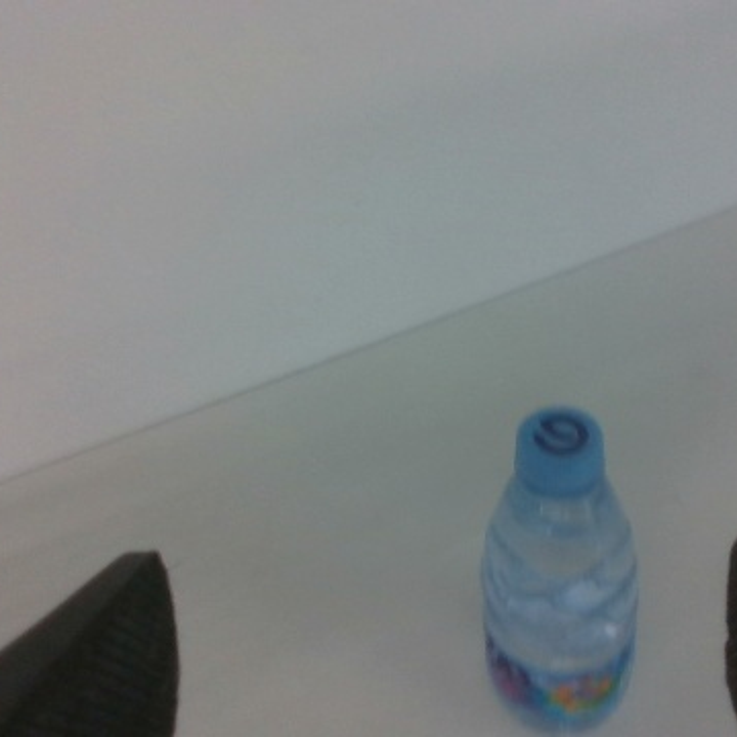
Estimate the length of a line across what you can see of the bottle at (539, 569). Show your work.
Physical span ≈ 6.2 cm
Edge pixels: (482, 569), (635, 569)
Span in pixels = 635 − 482 = 153 px
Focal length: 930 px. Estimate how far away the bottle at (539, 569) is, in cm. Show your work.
Distance = focal length × physical span ÷ span in pixels = 930 × 6.2 ÷ 153 = 37.7 cm
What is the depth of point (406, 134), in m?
0.557
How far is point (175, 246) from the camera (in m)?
0.534
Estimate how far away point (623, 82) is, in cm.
60.6
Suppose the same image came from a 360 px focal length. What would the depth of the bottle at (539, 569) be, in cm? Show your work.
Distance = focal length × physical span ÷ span in pixels = 360 × 6.2 ÷ 153 = 14.6 cm
